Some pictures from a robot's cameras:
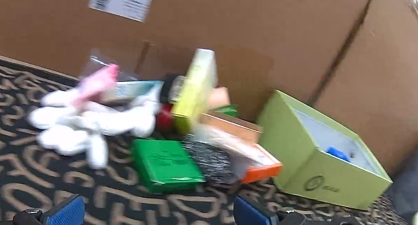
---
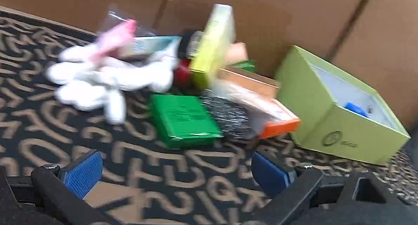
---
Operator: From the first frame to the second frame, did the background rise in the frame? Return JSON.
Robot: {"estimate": "yes"}
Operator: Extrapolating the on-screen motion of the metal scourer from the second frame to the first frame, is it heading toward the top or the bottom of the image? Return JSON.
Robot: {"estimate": "the bottom"}
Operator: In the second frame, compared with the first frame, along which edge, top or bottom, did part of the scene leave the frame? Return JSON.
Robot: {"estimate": "top"}
